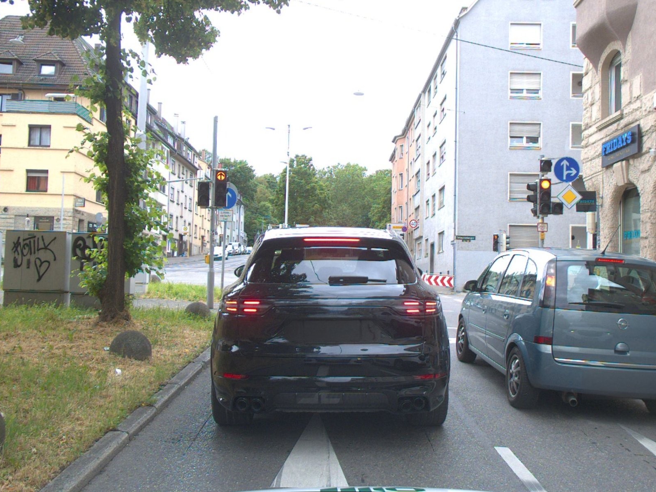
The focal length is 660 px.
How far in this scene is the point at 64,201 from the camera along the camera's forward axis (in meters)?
46.3

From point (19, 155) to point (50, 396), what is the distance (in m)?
45.7

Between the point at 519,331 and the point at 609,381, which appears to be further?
the point at 519,331

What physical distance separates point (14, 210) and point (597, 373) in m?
47.1

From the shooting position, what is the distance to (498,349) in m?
7.52

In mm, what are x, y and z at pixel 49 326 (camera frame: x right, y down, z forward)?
(-3900, 1079, 9338)

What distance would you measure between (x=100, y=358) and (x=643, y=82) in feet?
42.3

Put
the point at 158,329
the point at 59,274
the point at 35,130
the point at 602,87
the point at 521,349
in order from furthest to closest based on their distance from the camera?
the point at 35,130 > the point at 602,87 > the point at 59,274 > the point at 158,329 > the point at 521,349

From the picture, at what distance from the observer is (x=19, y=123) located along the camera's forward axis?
153 ft

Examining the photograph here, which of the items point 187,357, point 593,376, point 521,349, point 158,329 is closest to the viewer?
point 593,376

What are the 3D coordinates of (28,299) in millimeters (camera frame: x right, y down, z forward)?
(-5542, 945, 12357)

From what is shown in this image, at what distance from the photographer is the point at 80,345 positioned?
8.34 meters

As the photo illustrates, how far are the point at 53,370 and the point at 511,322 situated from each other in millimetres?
4797

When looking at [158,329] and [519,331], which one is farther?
[158,329]

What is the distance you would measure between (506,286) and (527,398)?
1.59 metres

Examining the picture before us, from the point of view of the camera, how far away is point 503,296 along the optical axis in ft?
24.7

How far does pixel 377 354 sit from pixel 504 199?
1292 inches

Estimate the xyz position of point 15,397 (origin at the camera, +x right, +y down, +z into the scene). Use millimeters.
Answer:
(-2631, 1221, 5631)

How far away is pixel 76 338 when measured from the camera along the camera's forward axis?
8724mm

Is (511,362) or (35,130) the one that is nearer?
(511,362)

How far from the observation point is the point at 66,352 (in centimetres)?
775

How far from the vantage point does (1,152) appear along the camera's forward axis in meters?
50.4

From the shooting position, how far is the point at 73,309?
34.7ft
